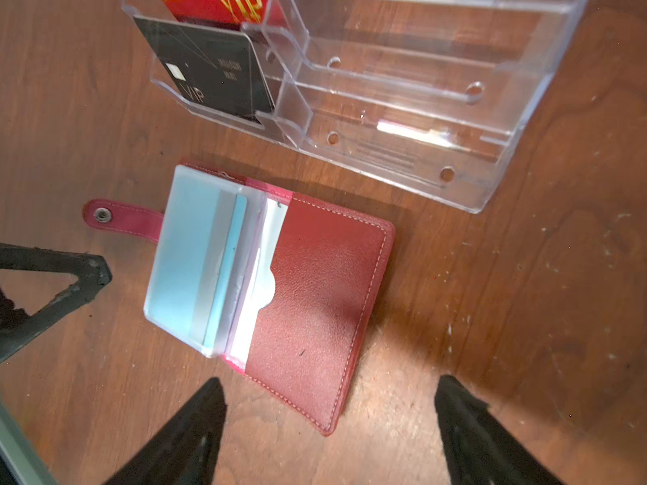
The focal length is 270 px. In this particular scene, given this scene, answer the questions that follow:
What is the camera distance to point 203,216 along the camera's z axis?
16.4 centimetres

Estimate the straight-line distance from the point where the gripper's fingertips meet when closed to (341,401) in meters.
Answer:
0.050

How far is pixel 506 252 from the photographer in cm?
11.5

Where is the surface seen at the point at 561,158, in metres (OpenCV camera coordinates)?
(0.096, -0.032, 0.108)

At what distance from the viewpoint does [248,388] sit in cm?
17.1

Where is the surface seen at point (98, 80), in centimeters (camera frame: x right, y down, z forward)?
(-20.4, -13.8, 24.9)

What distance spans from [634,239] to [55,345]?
0.417m

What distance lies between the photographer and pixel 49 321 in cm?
15.7

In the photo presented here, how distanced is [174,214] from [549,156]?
7.83 inches

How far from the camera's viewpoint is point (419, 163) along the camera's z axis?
129 millimetres

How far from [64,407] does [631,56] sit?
0.439 meters

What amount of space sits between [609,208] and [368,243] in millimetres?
93

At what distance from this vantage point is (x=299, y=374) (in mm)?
147

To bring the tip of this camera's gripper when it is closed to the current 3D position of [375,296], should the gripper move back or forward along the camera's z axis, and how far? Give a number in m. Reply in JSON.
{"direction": "forward", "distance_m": 0.035}

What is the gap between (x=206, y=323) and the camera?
163 millimetres

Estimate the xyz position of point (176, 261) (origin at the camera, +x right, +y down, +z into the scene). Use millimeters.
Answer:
(-91, 11, 173)

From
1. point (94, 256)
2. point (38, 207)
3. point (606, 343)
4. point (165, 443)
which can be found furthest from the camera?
point (38, 207)

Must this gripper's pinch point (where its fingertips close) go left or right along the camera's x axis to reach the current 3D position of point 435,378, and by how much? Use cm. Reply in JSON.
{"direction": "right", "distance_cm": 5.1}

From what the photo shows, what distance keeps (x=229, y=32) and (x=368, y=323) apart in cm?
14.0

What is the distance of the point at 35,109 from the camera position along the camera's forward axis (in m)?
0.298

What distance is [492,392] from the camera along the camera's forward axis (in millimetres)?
116

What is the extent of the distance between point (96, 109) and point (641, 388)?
0.389 m

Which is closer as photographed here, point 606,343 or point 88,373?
point 606,343

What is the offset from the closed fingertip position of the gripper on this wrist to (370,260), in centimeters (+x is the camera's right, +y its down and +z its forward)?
(2.1, -4.0, 3.5)

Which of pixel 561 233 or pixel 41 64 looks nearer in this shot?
pixel 561 233

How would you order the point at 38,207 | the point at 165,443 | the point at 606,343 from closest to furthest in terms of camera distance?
the point at 165,443 < the point at 606,343 < the point at 38,207
